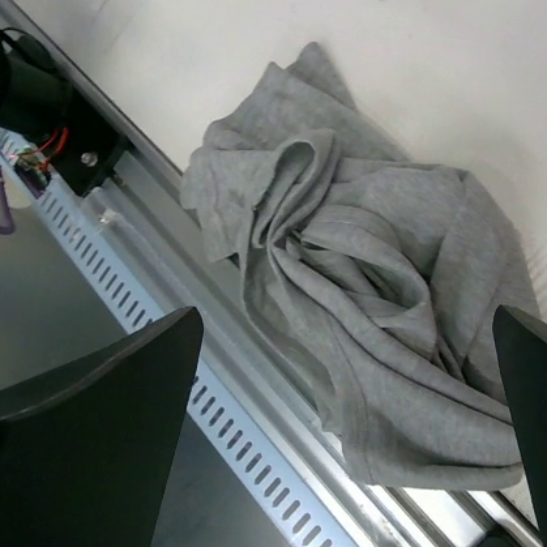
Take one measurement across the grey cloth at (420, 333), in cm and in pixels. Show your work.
True size ≈ 31.2 cm
Edges: (258, 85), (516, 481)
Size in the image = √((516 - 258)² + (481 - 85)²) = 473 px
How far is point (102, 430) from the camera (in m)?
0.09
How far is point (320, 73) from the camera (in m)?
0.38
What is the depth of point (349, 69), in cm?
37.5
